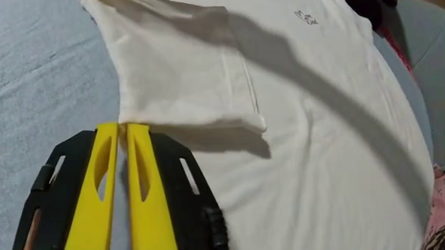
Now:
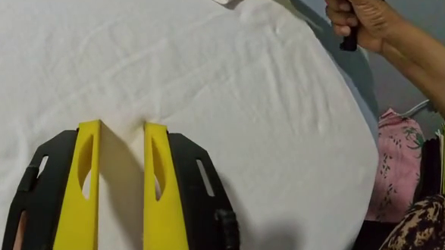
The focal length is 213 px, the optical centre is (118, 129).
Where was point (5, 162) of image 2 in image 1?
[289, 126]
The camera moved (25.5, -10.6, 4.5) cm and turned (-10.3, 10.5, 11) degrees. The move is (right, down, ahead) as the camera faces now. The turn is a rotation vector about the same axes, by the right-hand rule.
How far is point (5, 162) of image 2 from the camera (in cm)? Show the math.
In image 1: (289, 126)
Lens distortion: too large to triangulate
Depth ≈ 18.0 cm
